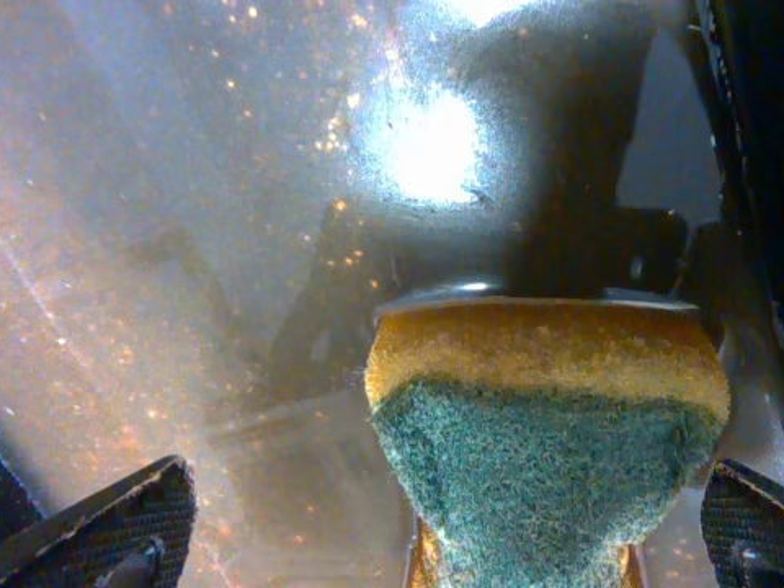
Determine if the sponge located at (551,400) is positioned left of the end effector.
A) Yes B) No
B) No
